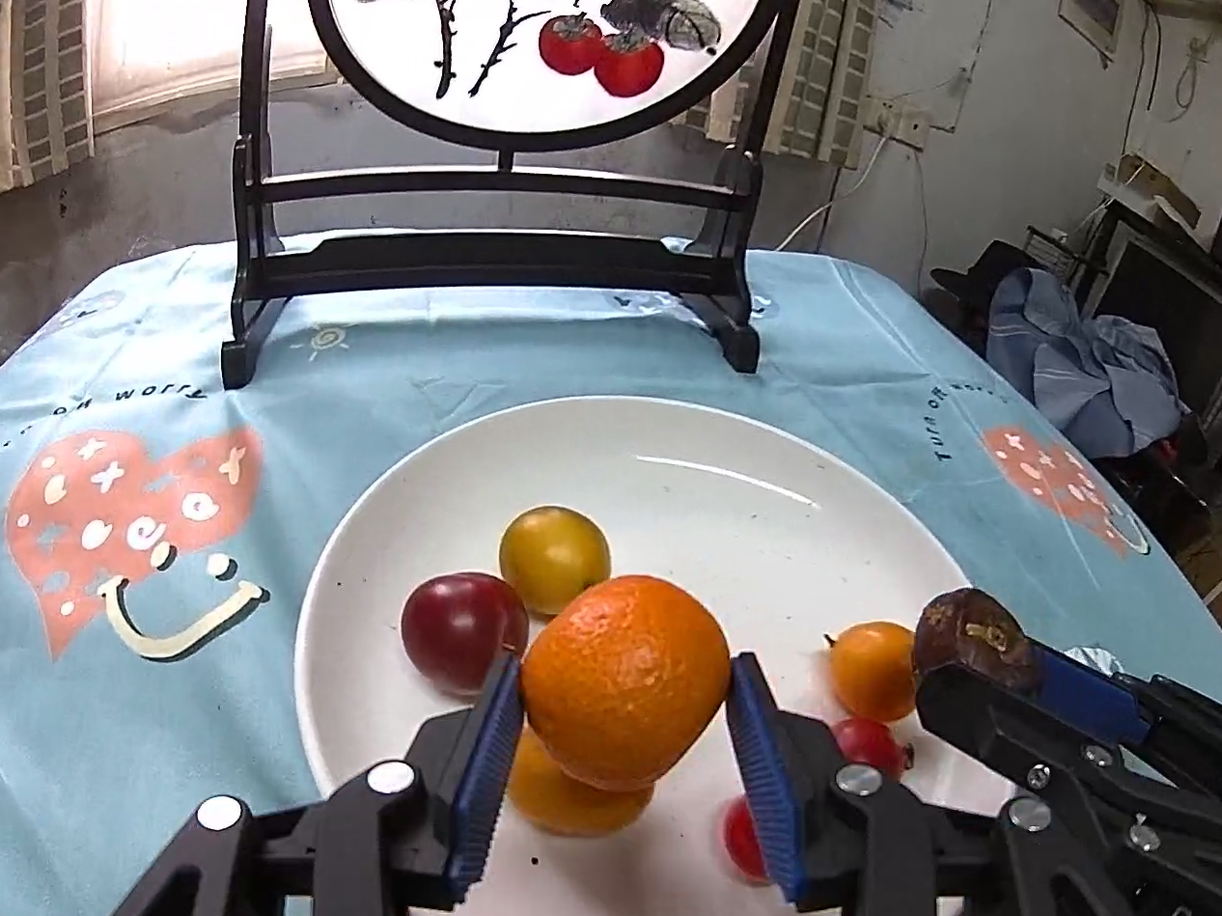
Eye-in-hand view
Q1. For my lab report, what is the width of the large orange at (624, 676)?
A1. Around 4.3 centimeters.

